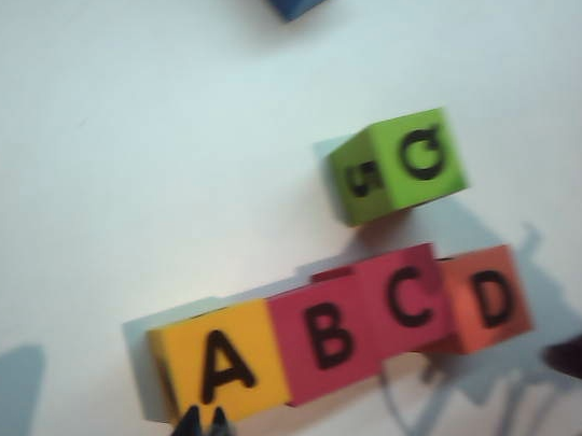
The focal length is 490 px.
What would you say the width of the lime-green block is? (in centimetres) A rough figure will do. 5
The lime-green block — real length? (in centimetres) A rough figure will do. 8
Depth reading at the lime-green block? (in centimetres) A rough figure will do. 27
